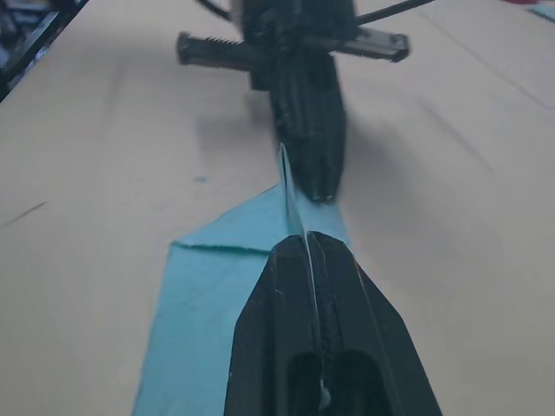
depth of pixel [343, 210]: 16 cm.
excess range of pixel [390, 55] relative to pixel [185, 215]: 3 cm.
estimated depth of pixel [84, 369]: 11 cm.
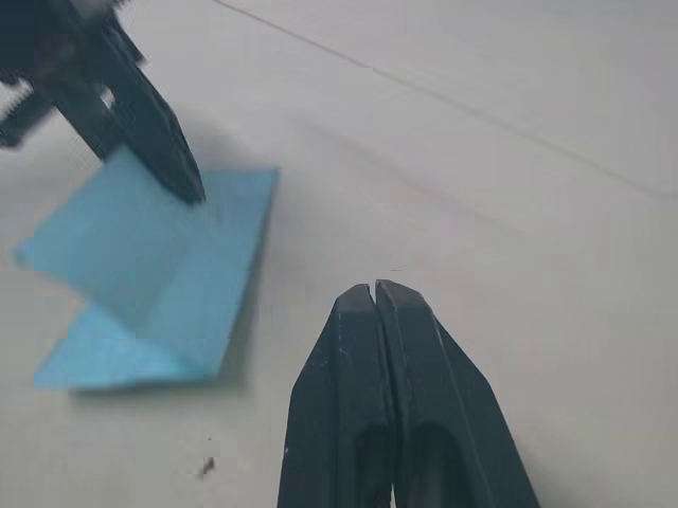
depth of pixel [445, 342]: 7 cm.
excess range of pixel [112, 142] relative to pixel [335, 359]: 10 cm.
estimated depth of pixel [33, 62]: 16 cm.
